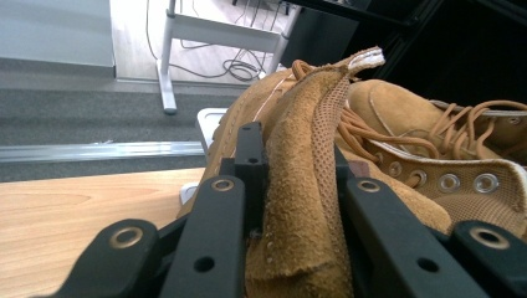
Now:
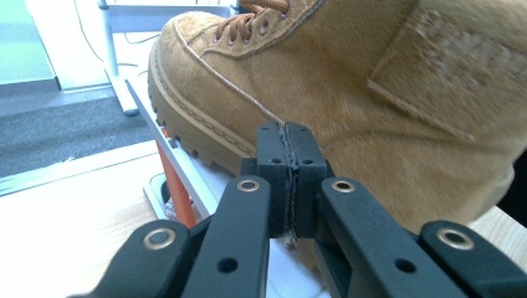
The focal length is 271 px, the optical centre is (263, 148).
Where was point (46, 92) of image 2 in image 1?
[103, 77]
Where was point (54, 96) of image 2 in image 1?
[108, 82]
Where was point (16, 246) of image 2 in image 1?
[80, 219]
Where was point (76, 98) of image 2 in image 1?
[126, 88]
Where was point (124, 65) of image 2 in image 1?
[173, 66]
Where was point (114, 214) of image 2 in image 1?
[153, 211]
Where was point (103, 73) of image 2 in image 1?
[154, 70]
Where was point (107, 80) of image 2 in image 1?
[156, 76]
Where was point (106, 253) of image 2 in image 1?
hidden
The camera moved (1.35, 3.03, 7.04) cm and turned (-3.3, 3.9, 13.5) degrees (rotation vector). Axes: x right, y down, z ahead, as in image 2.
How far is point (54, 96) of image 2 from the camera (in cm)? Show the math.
In image 1: (108, 82)
Lens distortion: small
Without the rotation = (108, 82) rotated by (3.3, -3.9, -13.5) degrees = (67, 105)
Parallax in x = 67 - 54 = 13 px
Pixels from centre = 67 - 263 = -196 px
Depth = (focal length * move right - pixels from centre * move ahead) / parallax = (271 * 1.35 - (-196) * 7.04) / 13 = (365.85 - (-1379.84)) / 13 = 1745.69 / 13 = 134.3 cm
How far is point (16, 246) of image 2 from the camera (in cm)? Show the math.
In image 1: (80, 219)
Lens distortion: small
Without the rotation = (80, 219) rotated by (3.3, -3.9, -13.5) degrees = (77, 249)
Parallax in x = 77 - 16 = 61 px
Pixels from centre = 77 - 263 = -186 px
Depth = (focal length * move right - pixels from centre * move ahead) / parallax = (271 * 1.35 - (-186) * 7.04) / 61 = (365.85 - (-1309.44)) / 61 = 1675.29 / 61 = 27.5 cm
